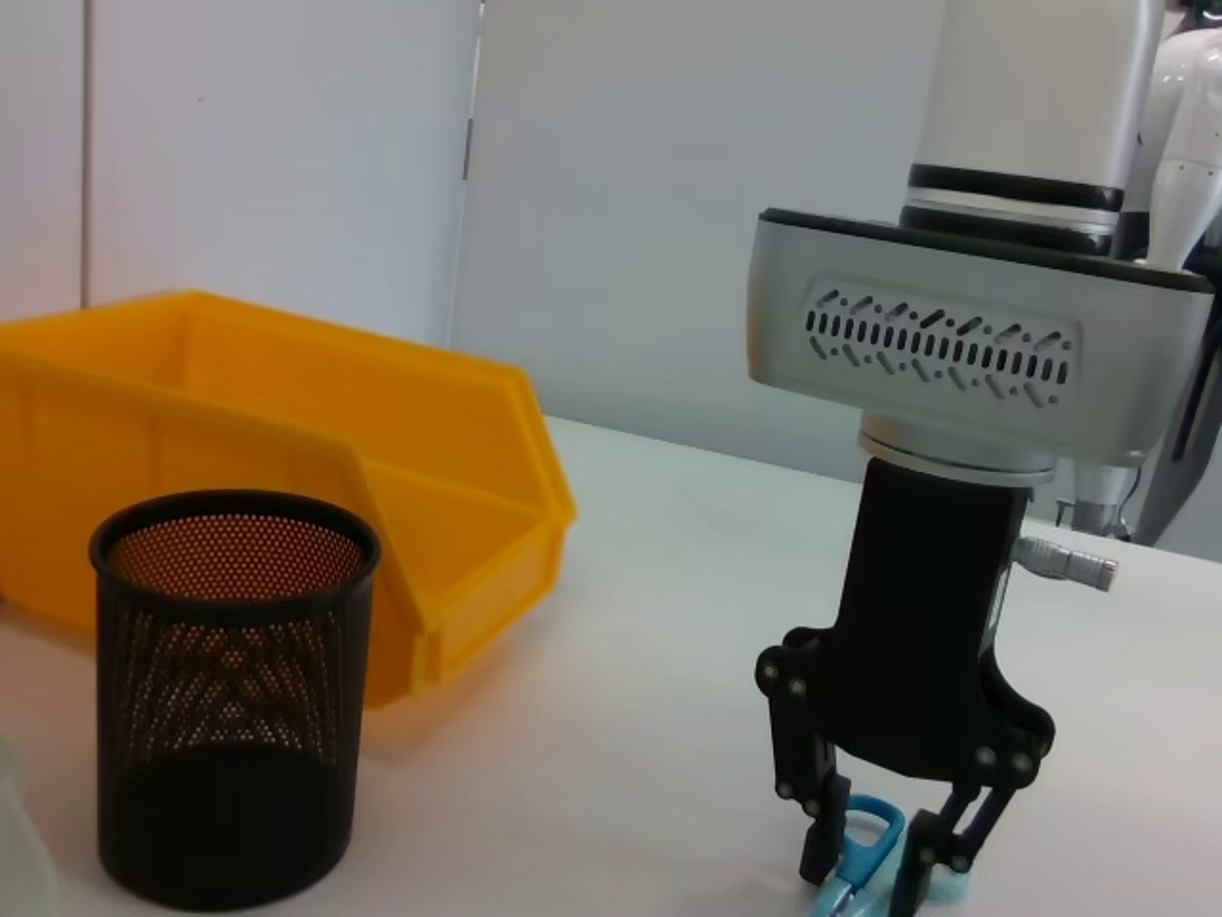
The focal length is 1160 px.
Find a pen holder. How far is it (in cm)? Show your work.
Pixel: (201, 705)
Opposite edges: (98, 701), (361, 701)
Apparent size = 361 − 98 = 263 px
Physical size ≈ 7.4 cm
Depth = focal length × physical size ÷ apparent size = 1160 × 7.4 ÷ 263 = 32.6 cm
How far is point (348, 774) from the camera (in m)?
0.369
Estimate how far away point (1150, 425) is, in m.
0.269
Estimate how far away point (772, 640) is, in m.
0.564
